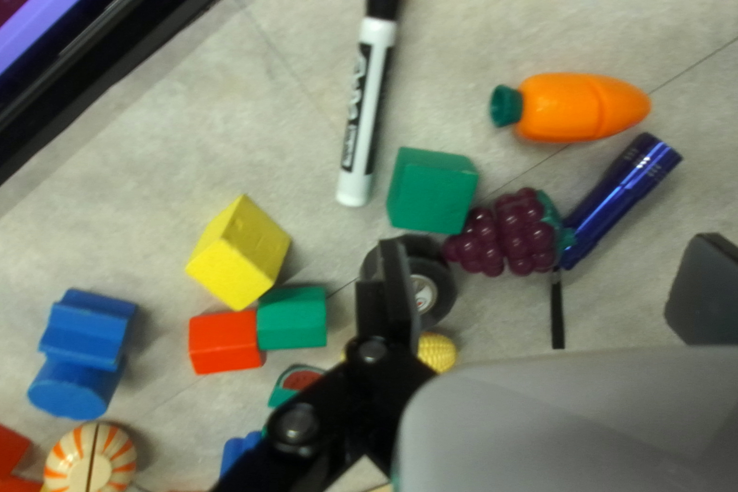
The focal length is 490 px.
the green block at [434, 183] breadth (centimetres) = 4.4
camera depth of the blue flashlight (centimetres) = 26.6
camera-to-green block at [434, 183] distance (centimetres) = 25.5
